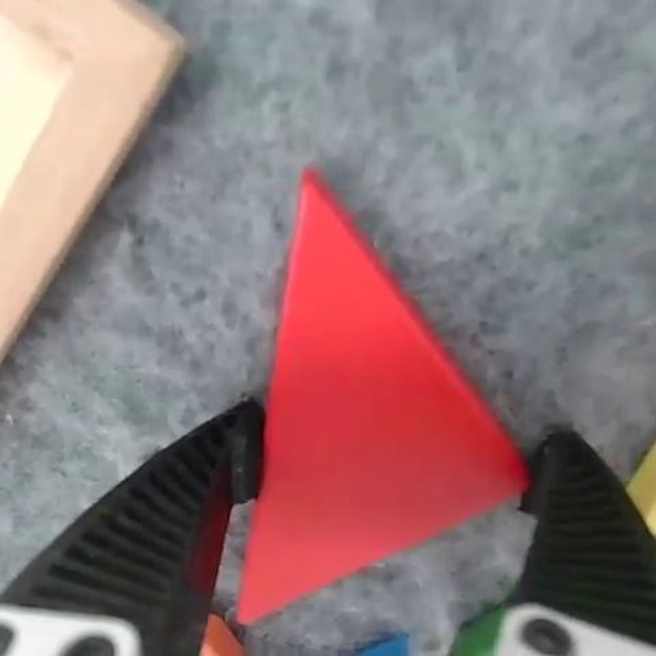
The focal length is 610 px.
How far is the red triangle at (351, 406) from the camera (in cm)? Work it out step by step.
Physical size ≈ 4.2 cm
Edges: (270, 395), (500, 428)
Size in pixels = √((500 − 270)² + (428 − 395)²) = 232 px
Distance = focal length × physical size / size in pixels = 610 × 4.2 / 232 = 11.0 cm
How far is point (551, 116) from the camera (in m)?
0.090
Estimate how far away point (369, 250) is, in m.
0.099
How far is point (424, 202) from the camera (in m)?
0.096
